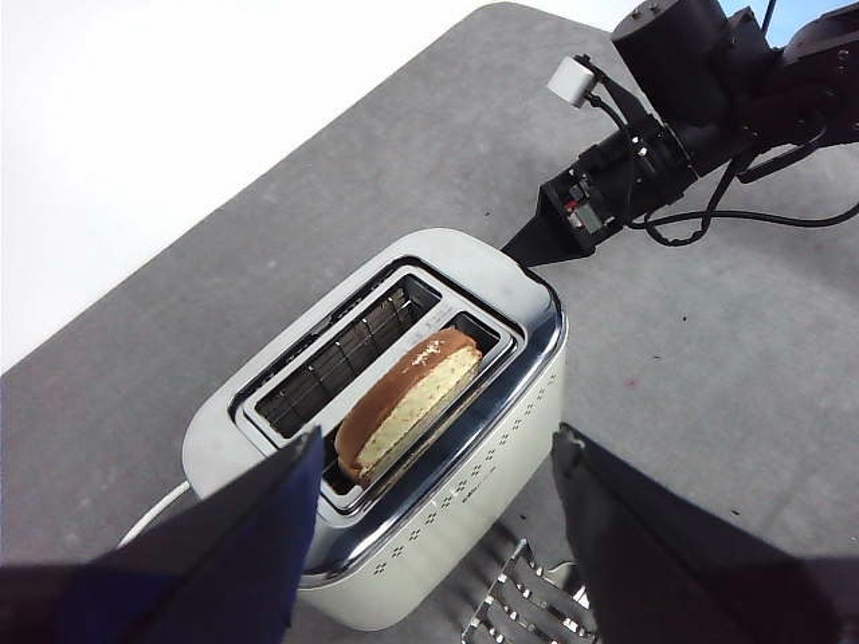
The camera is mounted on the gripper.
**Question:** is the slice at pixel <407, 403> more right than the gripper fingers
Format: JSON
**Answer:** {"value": false}

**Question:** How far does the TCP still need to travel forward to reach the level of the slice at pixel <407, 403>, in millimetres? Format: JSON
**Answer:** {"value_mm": 178}

